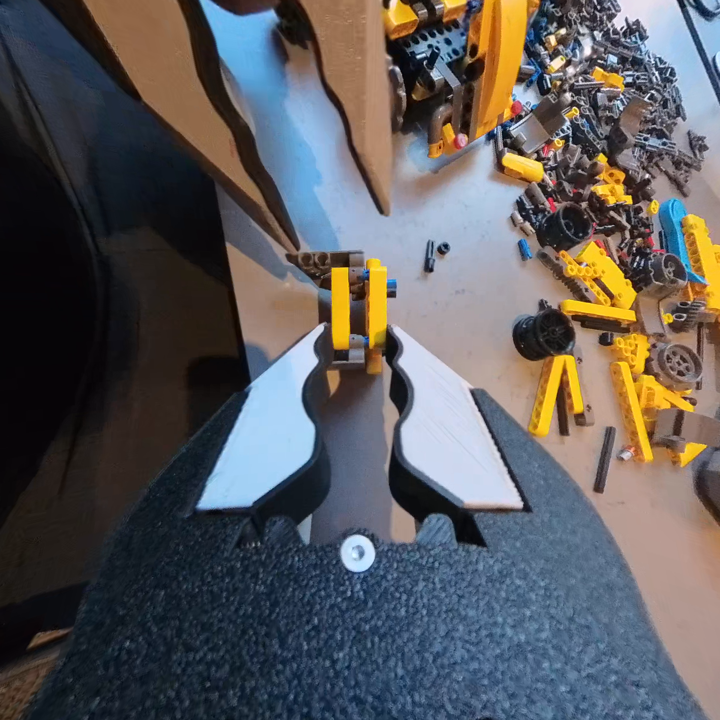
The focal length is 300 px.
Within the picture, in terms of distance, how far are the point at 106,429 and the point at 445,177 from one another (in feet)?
0.934

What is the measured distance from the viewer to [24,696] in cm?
13.1

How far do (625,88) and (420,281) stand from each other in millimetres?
331

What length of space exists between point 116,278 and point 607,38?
50.7 cm

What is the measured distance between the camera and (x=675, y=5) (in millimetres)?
384

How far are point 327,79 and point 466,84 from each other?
135mm

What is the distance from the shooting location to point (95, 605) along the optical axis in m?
0.048

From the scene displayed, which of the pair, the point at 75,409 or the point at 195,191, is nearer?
the point at 75,409

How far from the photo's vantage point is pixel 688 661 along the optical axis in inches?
7.74

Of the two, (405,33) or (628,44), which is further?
(628,44)

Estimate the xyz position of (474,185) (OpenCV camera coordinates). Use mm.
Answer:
(83, -127, 220)

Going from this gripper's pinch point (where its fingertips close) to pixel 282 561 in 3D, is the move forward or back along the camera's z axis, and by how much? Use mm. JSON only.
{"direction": "back", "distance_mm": 102}

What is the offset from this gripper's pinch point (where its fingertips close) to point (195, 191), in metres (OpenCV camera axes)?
(-0.131, -0.121, 0.089)

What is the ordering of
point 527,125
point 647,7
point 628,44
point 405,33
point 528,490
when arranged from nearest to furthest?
point 528,490
point 405,33
point 527,125
point 628,44
point 647,7

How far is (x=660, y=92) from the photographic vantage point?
1.027 feet

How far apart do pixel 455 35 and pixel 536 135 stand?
0.092 m

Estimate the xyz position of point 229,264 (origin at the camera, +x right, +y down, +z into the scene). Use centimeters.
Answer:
(-6.8, -4.9, 15.7)

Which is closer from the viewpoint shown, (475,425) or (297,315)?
(475,425)

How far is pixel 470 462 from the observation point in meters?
0.072

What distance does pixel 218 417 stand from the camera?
0.084 metres

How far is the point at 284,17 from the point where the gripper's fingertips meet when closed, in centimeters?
20.7

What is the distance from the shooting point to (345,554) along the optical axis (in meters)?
0.053

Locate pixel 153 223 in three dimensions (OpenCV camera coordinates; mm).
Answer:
(-156, -104, 229)

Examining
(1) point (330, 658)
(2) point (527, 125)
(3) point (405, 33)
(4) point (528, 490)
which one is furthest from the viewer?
(2) point (527, 125)

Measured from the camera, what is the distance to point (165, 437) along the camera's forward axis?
8.14 inches

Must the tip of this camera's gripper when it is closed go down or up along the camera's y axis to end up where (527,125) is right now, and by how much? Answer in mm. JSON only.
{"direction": "up", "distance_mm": 168}

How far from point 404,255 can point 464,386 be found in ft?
0.392
